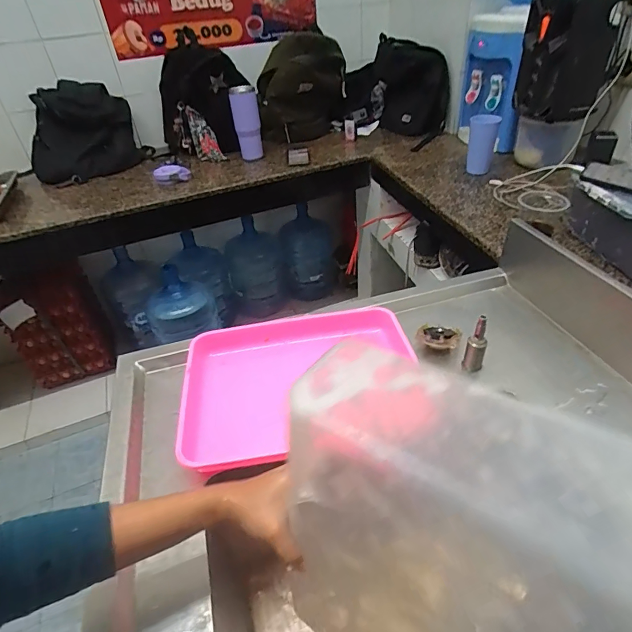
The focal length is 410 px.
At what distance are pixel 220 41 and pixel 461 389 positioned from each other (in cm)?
180.4

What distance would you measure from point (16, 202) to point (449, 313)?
136.8cm

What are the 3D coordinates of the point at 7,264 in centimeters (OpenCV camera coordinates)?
(-87.5, -14.6, 116.9)

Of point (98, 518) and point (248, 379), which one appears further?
point (248, 379)

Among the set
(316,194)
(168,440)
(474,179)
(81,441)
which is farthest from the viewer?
(81,441)

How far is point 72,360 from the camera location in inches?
67.76

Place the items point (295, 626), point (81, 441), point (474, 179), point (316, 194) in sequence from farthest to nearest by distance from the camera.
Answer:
point (81, 441), point (316, 194), point (474, 179), point (295, 626)

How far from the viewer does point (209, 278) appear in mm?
1876

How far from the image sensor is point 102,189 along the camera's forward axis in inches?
52.57

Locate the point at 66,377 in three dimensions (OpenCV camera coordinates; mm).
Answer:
(-1056, 262, 1747)

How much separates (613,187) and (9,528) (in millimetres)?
1006

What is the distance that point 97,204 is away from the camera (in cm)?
124.1

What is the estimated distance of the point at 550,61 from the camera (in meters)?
1.020

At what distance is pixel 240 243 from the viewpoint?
1.918 meters

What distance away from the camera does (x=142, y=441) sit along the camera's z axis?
1.896ft

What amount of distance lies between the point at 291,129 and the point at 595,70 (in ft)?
3.263

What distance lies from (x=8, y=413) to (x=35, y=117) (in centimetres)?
114.2

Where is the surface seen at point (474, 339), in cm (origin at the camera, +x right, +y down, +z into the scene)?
(23.9, 3.5, 62.2)

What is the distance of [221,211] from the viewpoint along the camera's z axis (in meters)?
1.328

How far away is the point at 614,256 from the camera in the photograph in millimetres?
768

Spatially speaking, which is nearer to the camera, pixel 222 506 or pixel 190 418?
pixel 222 506

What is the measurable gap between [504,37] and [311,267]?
1.132 meters

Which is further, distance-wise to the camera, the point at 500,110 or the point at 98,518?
the point at 500,110
